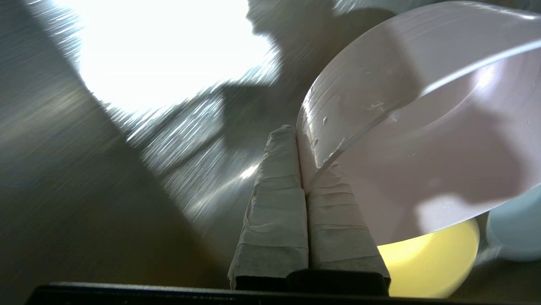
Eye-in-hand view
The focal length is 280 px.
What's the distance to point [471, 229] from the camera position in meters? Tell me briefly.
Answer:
Approximately 0.266 m.
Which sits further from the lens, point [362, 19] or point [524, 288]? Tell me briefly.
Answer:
Looks like point [524, 288].
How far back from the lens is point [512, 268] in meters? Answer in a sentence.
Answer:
I'd say 0.302 m.
